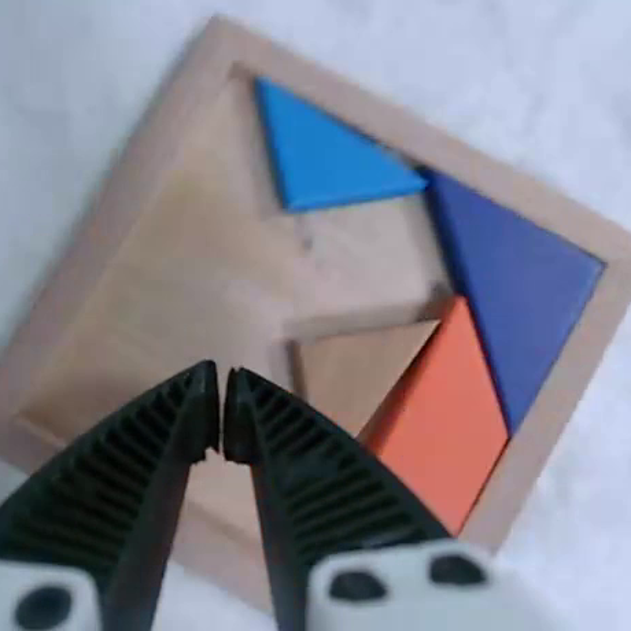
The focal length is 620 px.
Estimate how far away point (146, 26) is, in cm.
16.8
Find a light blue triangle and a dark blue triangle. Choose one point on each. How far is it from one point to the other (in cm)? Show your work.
Light blue triangle: at (329, 159), depth: about 15.4 cm
Dark blue triangle: at (517, 294), depth: about 15.0 cm
Offset across the image: about 5.5 cm
Depth offset = 15.4 - 15.0 = 0.4 cm
Distance = sqrt(offset across the image^2 + depth offset^2) = sqrt(5.5^2 + 0.4^2) = 5.5 cm
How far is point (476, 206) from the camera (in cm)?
15.2
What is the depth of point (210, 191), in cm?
16.0
